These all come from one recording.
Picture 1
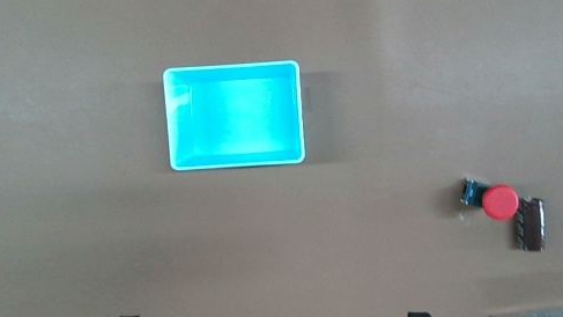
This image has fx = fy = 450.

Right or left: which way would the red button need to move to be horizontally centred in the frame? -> Left.
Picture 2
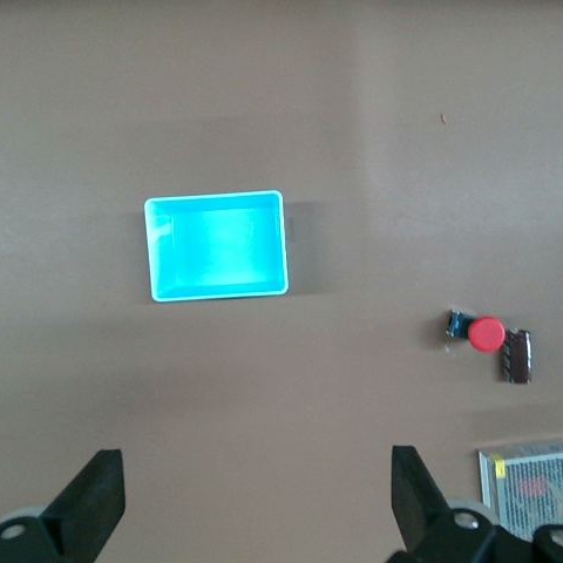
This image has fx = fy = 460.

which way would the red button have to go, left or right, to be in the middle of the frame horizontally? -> Left.
